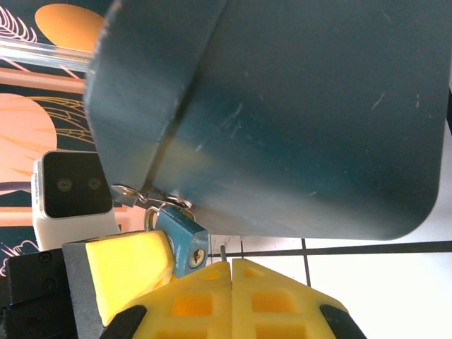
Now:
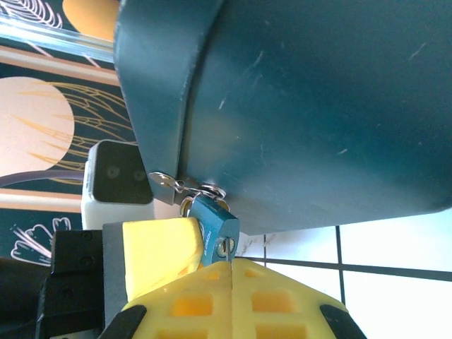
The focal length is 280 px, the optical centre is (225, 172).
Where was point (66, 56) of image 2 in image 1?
[43, 69]
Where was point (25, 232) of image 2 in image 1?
[12, 249]
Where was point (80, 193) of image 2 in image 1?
hidden
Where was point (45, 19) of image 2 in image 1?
[19, 34]
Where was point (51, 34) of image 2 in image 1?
[26, 49]
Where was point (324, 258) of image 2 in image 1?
[289, 246]
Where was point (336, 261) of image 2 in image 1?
[300, 247]
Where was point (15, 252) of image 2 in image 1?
[3, 270]
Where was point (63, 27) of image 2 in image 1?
[38, 40]
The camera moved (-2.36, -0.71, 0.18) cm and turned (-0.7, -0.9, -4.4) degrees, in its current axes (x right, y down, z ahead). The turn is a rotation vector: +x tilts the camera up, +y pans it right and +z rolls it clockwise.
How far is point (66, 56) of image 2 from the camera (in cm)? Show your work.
In image 1: (43, 69)
Lens distortion: small
Without the rotation = (43, 69) rotated by (0.7, 0.9, 4.4) degrees = (57, 53)
Disparity in x = 57 - 66 = -9 px, too small to triangulate
Depth by eye ≈ 72.5 cm
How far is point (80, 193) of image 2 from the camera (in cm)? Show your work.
In image 1: hidden, so can't triangulate
Depth by eye ≈ 66.2 cm
